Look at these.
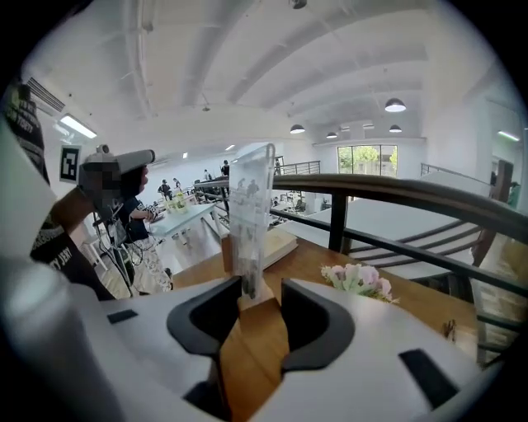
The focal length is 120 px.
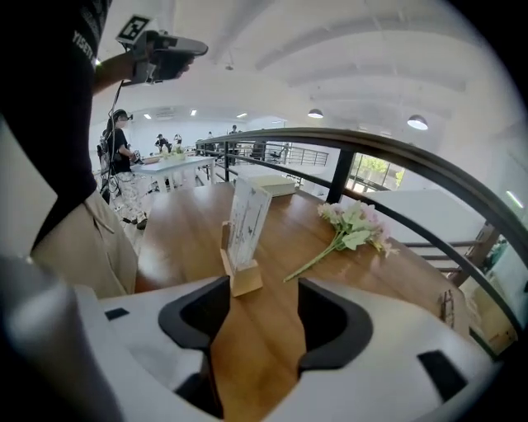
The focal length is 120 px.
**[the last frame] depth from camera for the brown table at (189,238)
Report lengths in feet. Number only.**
0.8

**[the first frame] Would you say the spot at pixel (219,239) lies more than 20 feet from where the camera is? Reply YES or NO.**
NO.

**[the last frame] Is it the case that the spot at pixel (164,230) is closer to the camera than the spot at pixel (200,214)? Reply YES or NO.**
YES.

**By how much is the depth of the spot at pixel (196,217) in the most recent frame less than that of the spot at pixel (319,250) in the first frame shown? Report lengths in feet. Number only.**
0.5

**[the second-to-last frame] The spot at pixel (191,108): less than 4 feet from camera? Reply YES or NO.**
NO.

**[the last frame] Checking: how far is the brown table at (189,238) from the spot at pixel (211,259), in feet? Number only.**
0.3

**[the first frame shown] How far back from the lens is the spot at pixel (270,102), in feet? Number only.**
12.1

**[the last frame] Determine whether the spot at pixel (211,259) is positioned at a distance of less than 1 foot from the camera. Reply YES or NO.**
YES.

